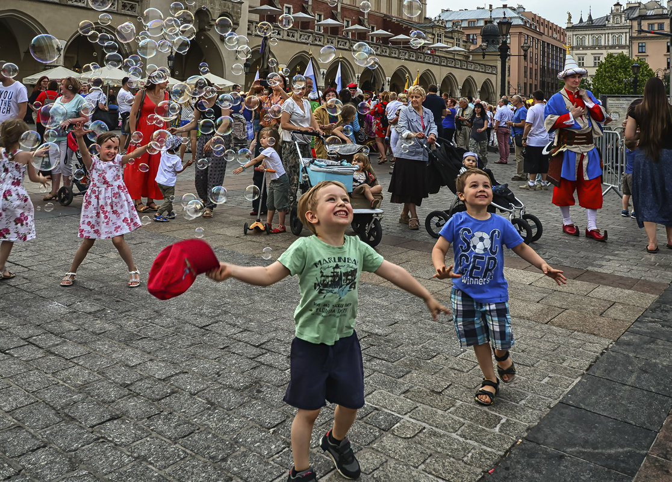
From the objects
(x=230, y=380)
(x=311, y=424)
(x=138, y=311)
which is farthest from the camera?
(x=138, y=311)

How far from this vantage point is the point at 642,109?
24.1 ft

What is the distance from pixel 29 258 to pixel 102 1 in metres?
3.00

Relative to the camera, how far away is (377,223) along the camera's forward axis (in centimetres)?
773

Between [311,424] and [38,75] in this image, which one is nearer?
[311,424]

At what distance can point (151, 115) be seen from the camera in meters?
8.27

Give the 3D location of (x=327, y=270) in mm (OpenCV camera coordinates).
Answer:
(-37, 126, 2725)

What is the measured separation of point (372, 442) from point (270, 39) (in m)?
8.57

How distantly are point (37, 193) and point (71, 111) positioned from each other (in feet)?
11.1

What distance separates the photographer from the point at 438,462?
9.57ft

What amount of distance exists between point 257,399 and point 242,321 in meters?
1.38

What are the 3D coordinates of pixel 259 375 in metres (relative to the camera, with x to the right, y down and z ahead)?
(-0.46, 0.80, 3.84)

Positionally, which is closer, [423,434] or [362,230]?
[423,434]

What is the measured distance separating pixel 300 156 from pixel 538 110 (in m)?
6.70

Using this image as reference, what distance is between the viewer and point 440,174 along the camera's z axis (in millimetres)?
8477

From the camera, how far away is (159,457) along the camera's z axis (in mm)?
2904

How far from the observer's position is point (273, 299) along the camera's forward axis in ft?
18.0

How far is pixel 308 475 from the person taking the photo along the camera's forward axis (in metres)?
2.67

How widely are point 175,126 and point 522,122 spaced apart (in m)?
8.70

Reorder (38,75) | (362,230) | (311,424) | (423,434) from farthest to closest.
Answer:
(38,75), (362,230), (423,434), (311,424)

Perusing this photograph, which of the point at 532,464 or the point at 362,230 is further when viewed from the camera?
the point at 362,230

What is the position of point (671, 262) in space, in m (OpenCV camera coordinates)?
(3.60, 0.24, 6.91)

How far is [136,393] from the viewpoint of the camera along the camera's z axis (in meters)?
3.59
